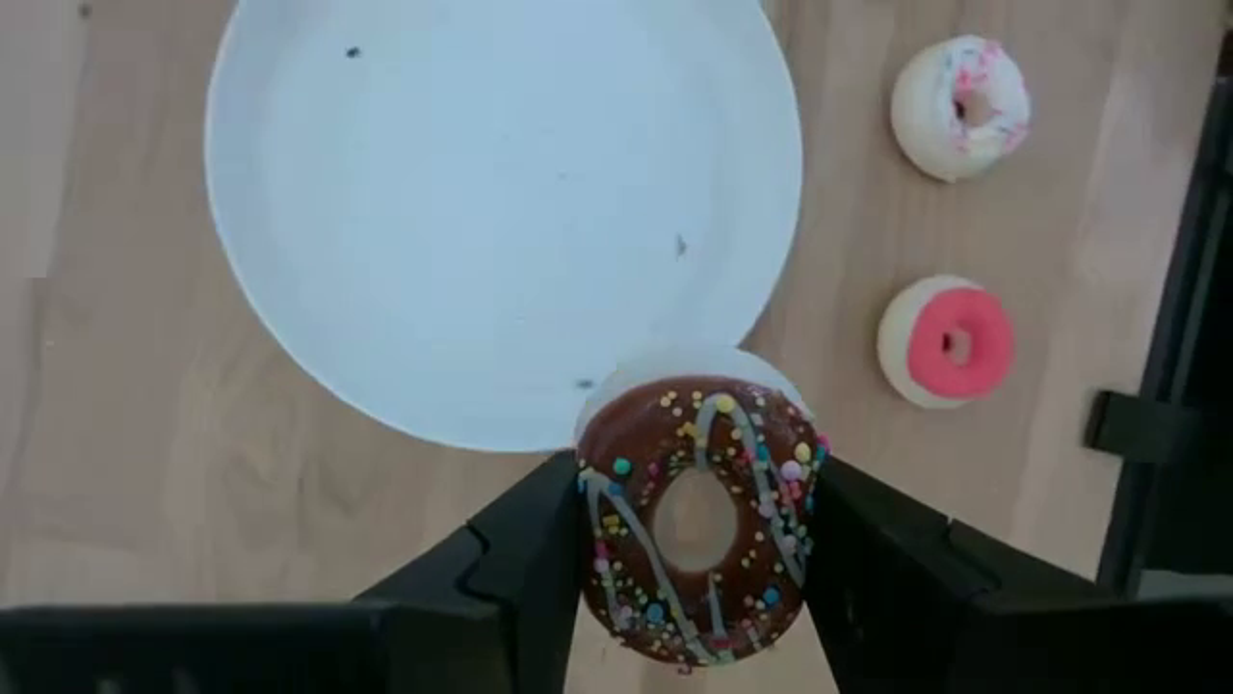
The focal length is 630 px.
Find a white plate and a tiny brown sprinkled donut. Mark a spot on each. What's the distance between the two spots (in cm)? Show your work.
White plate: at (499, 213), depth ≈ 21.9 cm
Tiny brown sprinkled donut: at (698, 521), depth ≈ 9.0 cm
Difference in the image plane ≈ 9.1 cm
Depth difference = 21.9 - 9.0 = 12.9 cm
Distance = √(difference in the image plane² + depth difference²) = √(9.1² + 12.9²) = 15.8 cm
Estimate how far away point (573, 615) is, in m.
0.09
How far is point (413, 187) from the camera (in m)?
0.21
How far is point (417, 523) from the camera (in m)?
0.23
